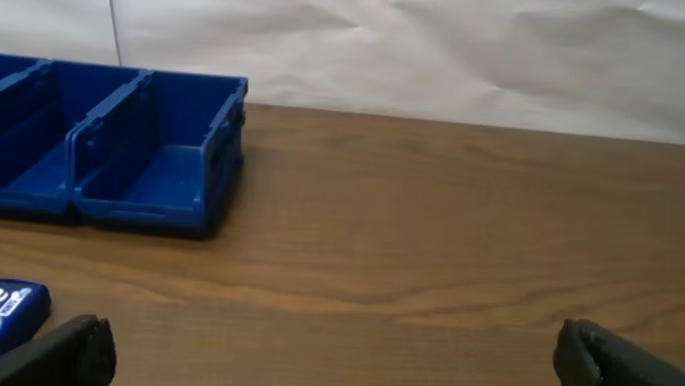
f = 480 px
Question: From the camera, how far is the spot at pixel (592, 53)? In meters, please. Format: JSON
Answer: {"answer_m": 0.532}

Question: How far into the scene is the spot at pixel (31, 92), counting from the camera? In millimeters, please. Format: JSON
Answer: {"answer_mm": 418}

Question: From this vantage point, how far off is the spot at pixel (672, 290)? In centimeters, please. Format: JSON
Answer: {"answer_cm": 38.0}

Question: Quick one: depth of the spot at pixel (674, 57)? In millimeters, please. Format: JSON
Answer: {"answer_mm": 534}

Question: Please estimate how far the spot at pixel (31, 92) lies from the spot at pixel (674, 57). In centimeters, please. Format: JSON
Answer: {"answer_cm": 66.6}

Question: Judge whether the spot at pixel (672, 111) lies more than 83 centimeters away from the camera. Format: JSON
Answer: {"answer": false}

